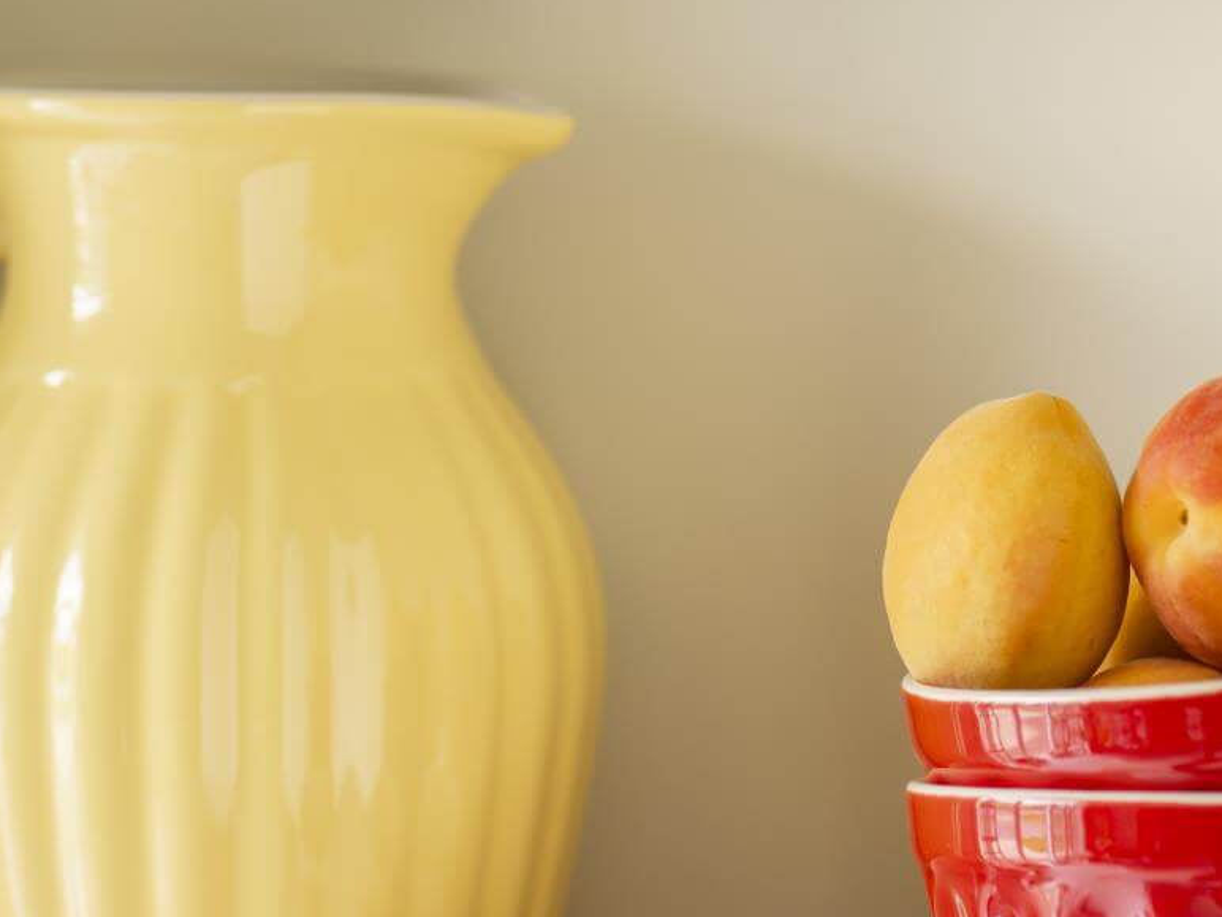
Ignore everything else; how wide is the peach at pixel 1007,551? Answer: Looks like 1.9 inches.
